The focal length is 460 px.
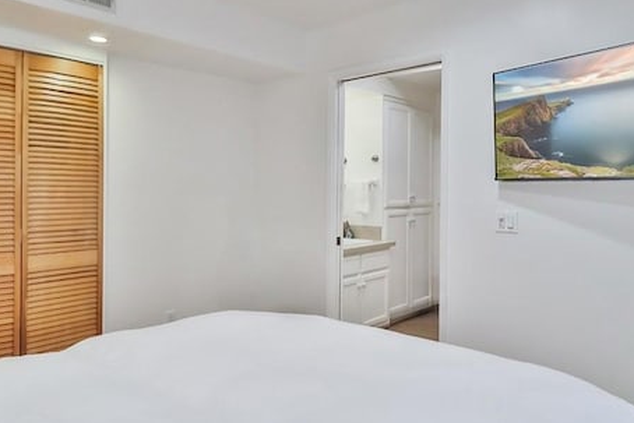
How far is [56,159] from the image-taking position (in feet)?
8.52

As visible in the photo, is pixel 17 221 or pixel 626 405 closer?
pixel 626 405

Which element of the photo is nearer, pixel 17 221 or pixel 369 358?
pixel 369 358

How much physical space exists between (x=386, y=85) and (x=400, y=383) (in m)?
3.51

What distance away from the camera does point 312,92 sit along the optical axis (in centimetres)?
338

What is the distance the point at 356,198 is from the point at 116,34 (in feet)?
8.74

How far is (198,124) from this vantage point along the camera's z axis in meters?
3.39

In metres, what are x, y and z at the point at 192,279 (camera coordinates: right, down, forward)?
(-0.91, 0.49, 3.35)

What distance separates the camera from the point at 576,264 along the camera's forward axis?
7.34ft

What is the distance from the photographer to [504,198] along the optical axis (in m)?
2.47

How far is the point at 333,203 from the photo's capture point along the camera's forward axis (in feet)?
10.8

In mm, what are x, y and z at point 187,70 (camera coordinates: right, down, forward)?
(-930, -1015, 3286)

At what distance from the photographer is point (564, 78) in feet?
7.22

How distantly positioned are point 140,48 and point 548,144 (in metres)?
2.34

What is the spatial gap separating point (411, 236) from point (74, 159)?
125 inches

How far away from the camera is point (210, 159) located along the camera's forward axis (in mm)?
3455

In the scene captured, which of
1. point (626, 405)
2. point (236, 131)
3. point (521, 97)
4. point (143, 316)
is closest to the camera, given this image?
point (626, 405)

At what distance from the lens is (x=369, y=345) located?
1.67 meters

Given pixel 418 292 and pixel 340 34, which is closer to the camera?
pixel 340 34

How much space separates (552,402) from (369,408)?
472 millimetres

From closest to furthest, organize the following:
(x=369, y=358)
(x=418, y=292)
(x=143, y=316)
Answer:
(x=369, y=358), (x=143, y=316), (x=418, y=292)

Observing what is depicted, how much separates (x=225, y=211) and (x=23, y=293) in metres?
1.47

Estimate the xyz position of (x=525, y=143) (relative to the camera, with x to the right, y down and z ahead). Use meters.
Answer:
(1.04, -0.34, 2.34)
